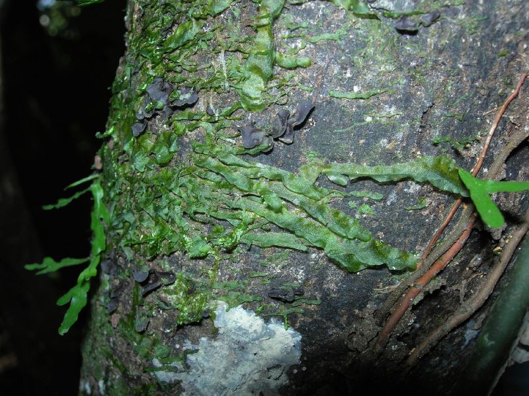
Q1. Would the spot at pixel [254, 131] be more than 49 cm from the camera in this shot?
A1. No.

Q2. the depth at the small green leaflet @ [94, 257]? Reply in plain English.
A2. Depth: 25.7 cm.

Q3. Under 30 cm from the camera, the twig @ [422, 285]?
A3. Yes.

